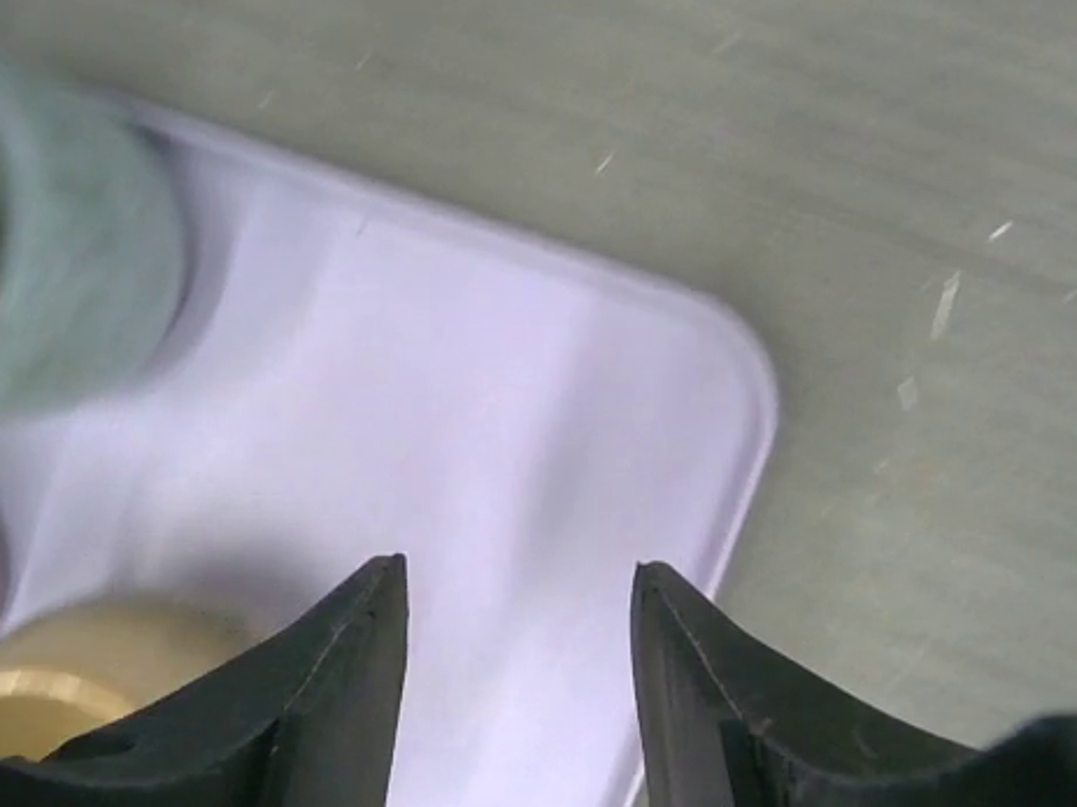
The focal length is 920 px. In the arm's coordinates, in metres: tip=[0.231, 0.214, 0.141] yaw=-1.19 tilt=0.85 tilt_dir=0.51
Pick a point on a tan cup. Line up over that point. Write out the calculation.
Tan cup: at (105, 656)
Going straight down, the gripper lands at: (585, 513)
Offset right in the picture ~ -0.111 m
Offset up in the picture ~ -0.030 m
Picture right, in the arm's axes = (cos(yaw), sin(yaw)) = (cos(-1.19), sin(-1.19)) = (0.372, -0.928)
Picture up, in the arm's axes = (-sin(yaw), cos(yaw)) = (0.928, 0.372)
Move = offset right * picture right + offset up * picture up = -0.111 * (0.372, -0.928) + (-0.030) * (0.928, 0.372) = (-0.069, 0.092) m
Goal = tip + move = (0.231, 0.214) + (-0.069, 0.092) = (0.162, 0.306) m
Distance to move = sqrt((-0.069)**2 + 0.092**2) = 0.115 m
Already lined up (within 0.02 m)? 0.115 >= 0.02, so no
